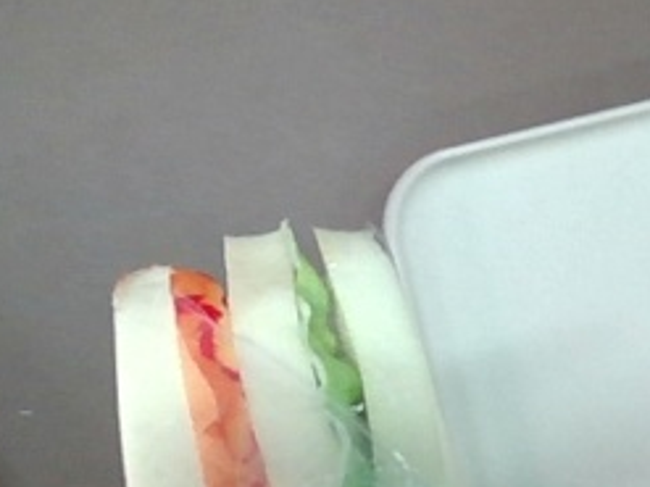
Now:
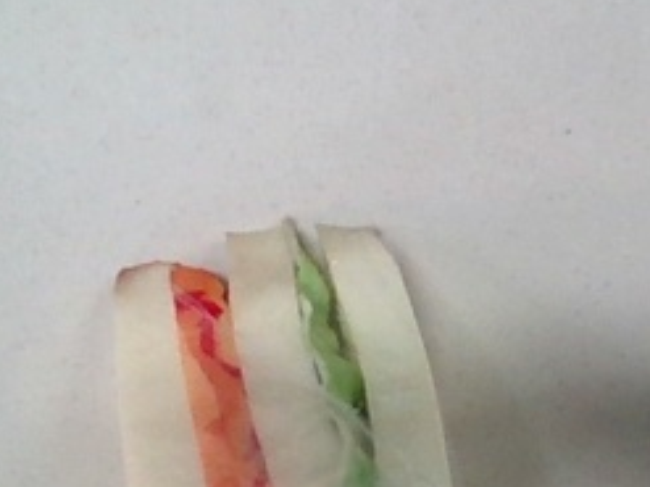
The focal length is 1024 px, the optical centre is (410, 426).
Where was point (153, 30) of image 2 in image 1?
[569, 183]
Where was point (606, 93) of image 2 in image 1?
out of view
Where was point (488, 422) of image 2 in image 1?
out of view
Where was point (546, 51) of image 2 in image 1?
out of view
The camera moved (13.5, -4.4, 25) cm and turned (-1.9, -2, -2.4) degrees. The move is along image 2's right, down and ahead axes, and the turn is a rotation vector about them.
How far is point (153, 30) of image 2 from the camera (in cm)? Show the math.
In image 1: (569, 183)
Lens distortion: small
With the camera's turn undone = (569, 183) rotated by (1.9, 2, 2.4) degrees = (618, 153)
Parallax in x = 618 − 153 = 465 px
Pixels from centre = 618 − 410 = 208 px
Depth = (focal length × move right − pixels from centre × move ahead) / parallax = (1024 × 13.5 − 208 × 25) / 465 = (13824 − 5200) / 465 = 8624 / 465 = 18.5 cm
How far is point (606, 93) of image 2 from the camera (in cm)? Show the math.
In image 1: out of view, so can't triangulate
Depth ≈ 18.7 cm
